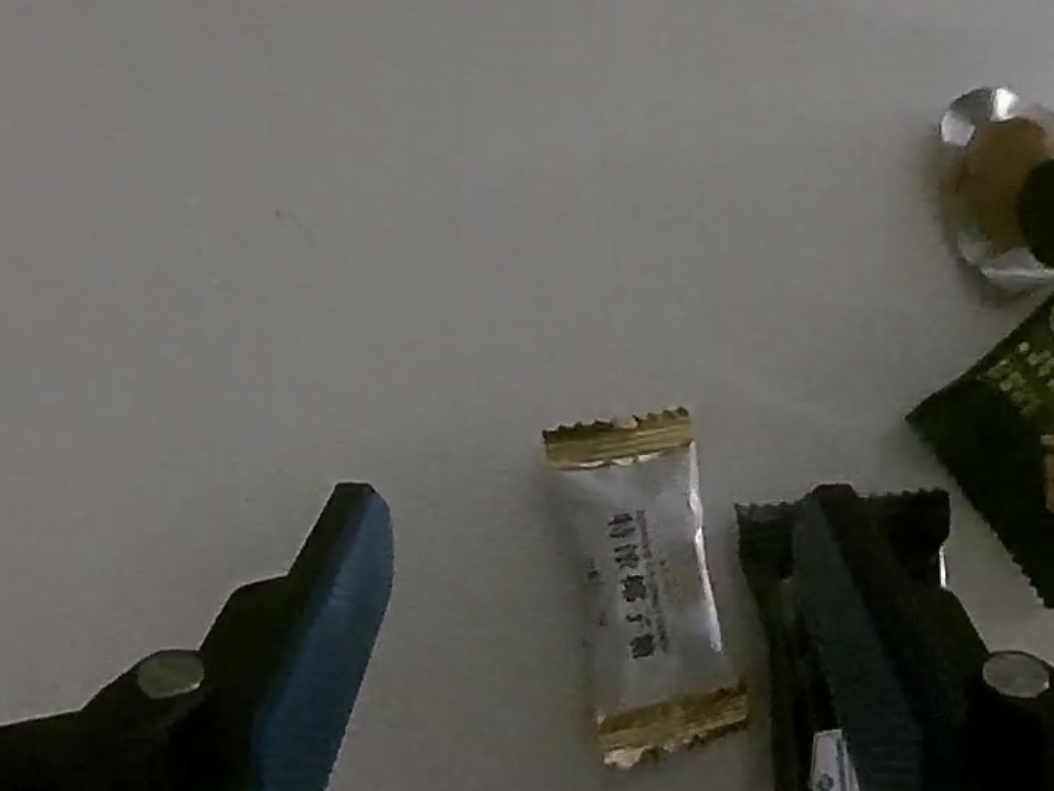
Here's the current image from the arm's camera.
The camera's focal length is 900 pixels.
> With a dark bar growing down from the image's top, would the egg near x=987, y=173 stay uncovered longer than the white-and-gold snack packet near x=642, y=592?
no
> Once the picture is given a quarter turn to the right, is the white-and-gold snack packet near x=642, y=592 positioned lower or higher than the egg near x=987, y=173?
higher
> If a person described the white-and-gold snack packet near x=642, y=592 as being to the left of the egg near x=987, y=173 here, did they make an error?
no
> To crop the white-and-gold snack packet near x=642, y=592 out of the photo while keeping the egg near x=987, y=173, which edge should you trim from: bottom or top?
bottom
